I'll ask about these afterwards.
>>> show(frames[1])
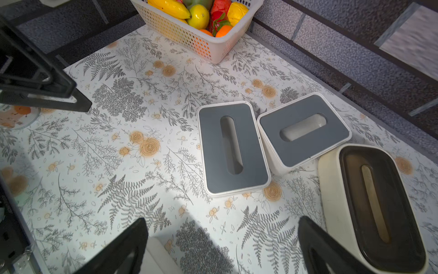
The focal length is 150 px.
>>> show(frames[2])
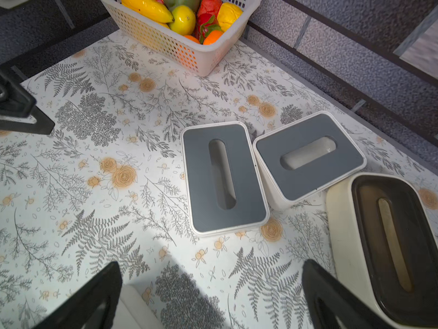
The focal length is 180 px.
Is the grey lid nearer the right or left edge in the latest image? Right
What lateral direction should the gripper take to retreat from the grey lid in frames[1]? Left
